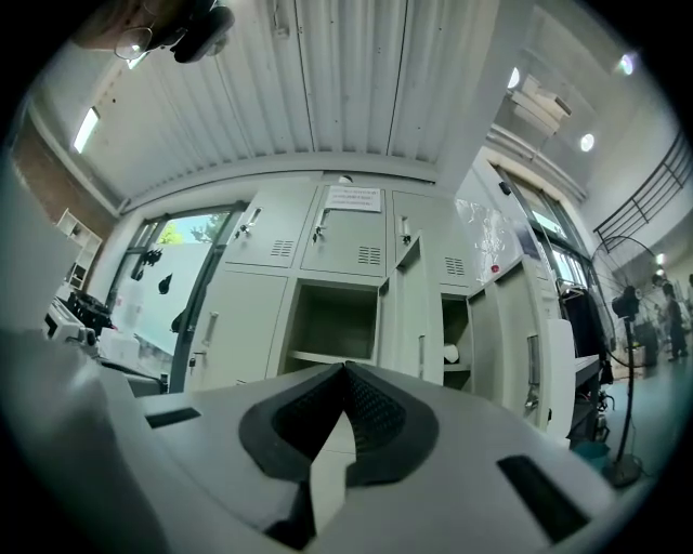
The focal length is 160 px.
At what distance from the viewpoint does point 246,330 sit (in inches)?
16.33

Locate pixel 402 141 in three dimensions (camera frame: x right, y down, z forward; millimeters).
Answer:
(531, -1326, 1214)

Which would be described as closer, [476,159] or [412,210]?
[412,210]

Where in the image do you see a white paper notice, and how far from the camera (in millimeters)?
[353,197], 612 millimeters

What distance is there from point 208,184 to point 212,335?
2217mm

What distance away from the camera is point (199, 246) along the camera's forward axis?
149.4cm

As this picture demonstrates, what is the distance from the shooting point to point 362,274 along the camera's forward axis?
47.7cm

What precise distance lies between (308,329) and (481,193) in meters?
2.18

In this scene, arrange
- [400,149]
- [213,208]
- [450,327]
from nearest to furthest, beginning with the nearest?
[450,327] < [400,149] < [213,208]

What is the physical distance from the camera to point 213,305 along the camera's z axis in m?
0.44

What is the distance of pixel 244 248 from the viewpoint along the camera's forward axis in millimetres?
526

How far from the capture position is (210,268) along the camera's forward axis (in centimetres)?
133.1

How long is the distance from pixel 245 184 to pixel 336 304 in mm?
1780

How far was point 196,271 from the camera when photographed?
1356mm

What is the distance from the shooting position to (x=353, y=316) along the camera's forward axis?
603 millimetres

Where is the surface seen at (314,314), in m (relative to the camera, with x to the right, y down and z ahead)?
(-0.118, 0.123, 0.603)

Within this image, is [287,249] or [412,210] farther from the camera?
[412,210]

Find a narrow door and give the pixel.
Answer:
[418, 313]

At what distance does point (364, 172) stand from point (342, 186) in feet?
3.46
